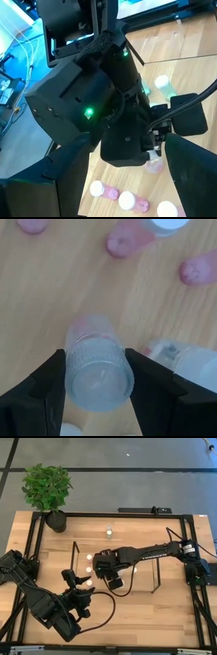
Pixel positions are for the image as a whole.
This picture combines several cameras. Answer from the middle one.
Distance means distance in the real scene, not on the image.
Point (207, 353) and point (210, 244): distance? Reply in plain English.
It's about 4.3 inches.
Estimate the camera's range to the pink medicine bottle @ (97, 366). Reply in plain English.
Roughly 3.3 inches.
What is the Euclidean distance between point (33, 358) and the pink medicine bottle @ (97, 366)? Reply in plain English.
Roughly 3.0 inches in a straight line.
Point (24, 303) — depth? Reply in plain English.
It's roughly 5.3 inches from the lens.
